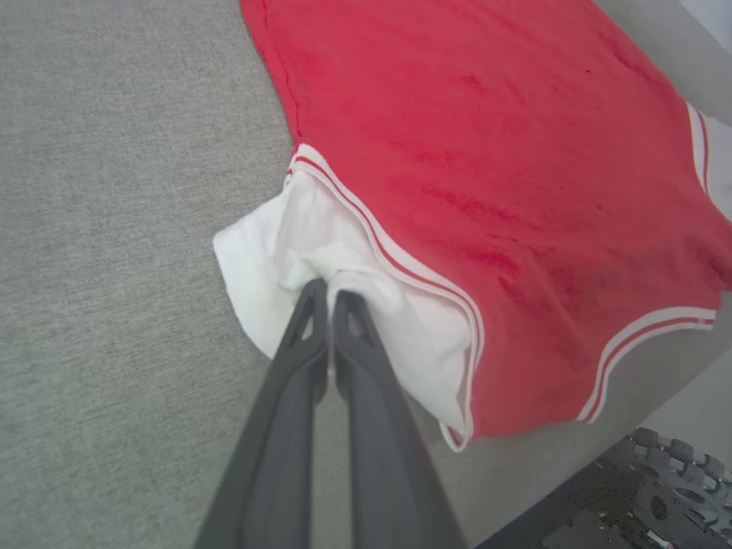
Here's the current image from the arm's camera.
[request] What's the distance from my viewpoint to the spot at pixel (271, 329) in mm? Reply in plain English.
[reply] 152 mm.
[request] Which one's further back, the spot at pixel (50, 352) or the spot at pixel (127, 191)? Reply in plain English.
[reply] The spot at pixel (127, 191), by depth.
[request] From this vantage point, how far off is the spot at pixel (624, 140) in mm? Reply in plain English.
[reply] Roughly 272 mm.
[request] Give me the range from the camera to the spot at pixel (60, 345). I need it in mm. Reply in plain English.
[reply] I'd estimate 131 mm.
[request] what depth is the spot at pixel (518, 251) at
I need it in mm. Reply in plain English.
[reply] About 201 mm.
[request] Estimate how far from the lens the spot at pixel (706, 325) is. I need it in mm. Reply in plain English.
[reply] The camera is 251 mm from the spot at pixel (706, 325).
